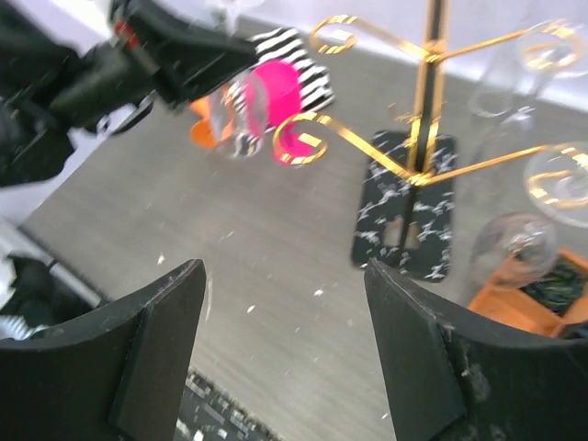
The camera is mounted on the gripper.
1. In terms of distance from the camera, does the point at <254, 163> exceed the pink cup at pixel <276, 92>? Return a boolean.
true
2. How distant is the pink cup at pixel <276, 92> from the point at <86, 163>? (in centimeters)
46.1 centimetres
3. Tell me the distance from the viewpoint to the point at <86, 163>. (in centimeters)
75.6 centimetres
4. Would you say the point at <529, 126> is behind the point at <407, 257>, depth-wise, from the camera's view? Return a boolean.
true
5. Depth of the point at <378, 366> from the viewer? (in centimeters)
48.6 centimetres
